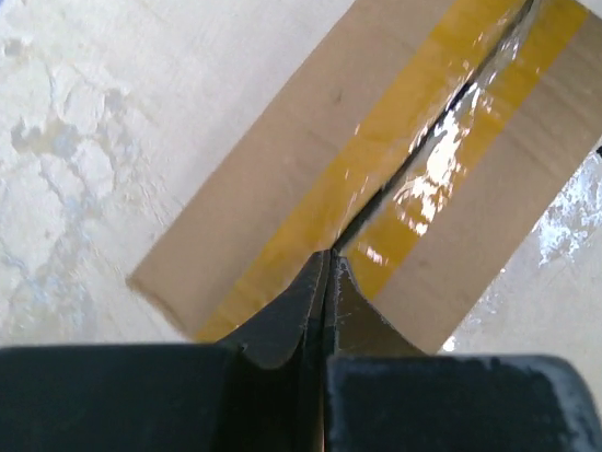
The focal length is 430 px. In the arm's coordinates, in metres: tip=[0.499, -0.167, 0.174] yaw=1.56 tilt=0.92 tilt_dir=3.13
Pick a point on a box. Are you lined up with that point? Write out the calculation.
Box: pixel (464, 9)
Spot straight below the gripper: (339, 244)
Error right in the image ~ 0.052 m
Error up in the image ~ 0.100 m
Image right, in the arm's axes = (cos(yaw), sin(yaw)) = (cos(1.56), sin(1.56)) = (0.011, 1.000)
Image up, in the arm's axes = (-sin(yaw), cos(yaw)) = (-1.000, 0.011)
Move = error right * image right + error up * image up = 0.052 * (0.011, 1.000) + 0.100 * (-1.000, 0.011) = (-0.099, 0.053) m
New position = tip + move = (0.499, -0.167) + (-0.099, 0.053) = (0.400, -0.114) m
Length of the move = sqrt((-0.099)**2 + 0.053**2) = 0.112 m
Lined up (within 0.02 m)? 0.112 >= 0.02, so no
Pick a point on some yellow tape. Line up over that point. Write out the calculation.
Yellow tape: pixel (467, 33)
Spot straight below the gripper: (339, 244)
Error right in the image ~ 0.053 m
Error up in the image ~ 0.090 m
Image right, in the arm's axes = (cos(yaw), sin(yaw)) = (cos(1.56), sin(1.56)) = (0.011, 1.000)
Image up, in the arm's axes = (-sin(yaw), cos(yaw)) = (-1.000, 0.011)
Move = error right * image right + error up * image up = 0.053 * (0.011, 1.000) + 0.090 * (-1.000, 0.011) = (-0.089, 0.054) m
New position = tip + move = (0.499, -0.167) + (-0.089, 0.054) = (0.410, -0.113) m
Length of the move = sqrt((-0.089)**2 + 0.054**2) = 0.104 m
Already lined up (within 0.02 m)? 0.104 >= 0.02, so no
